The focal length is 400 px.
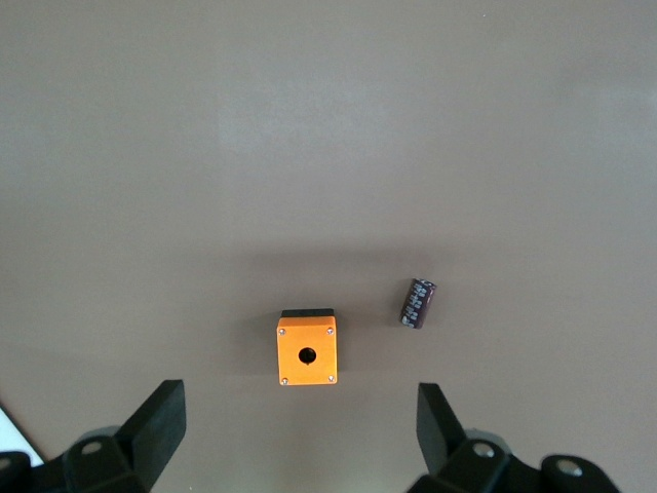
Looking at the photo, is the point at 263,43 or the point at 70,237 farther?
the point at 70,237

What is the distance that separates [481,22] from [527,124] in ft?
0.451

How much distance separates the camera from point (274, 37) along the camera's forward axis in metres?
0.477

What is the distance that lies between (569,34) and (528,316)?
36.6 cm

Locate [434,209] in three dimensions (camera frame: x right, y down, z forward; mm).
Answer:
(136, -51, 521)

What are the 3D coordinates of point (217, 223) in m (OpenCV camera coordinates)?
(-0.148, -0.032, 0.517)

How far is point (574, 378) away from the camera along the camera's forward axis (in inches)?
22.55

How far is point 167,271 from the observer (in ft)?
1.729

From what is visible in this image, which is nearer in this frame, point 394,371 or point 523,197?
point 523,197

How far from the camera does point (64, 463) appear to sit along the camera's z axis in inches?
3.98

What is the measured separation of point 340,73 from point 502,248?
310mm

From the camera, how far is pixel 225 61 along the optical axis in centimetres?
48.0

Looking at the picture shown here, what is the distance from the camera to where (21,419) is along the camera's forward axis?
56.1 cm

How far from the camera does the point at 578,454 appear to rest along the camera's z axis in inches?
23.49

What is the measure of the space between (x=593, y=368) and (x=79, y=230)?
0.738 metres

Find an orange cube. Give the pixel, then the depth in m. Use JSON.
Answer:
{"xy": [306, 349], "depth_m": 0.502}

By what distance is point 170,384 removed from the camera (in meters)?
0.146

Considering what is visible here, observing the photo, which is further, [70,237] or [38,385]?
[38,385]
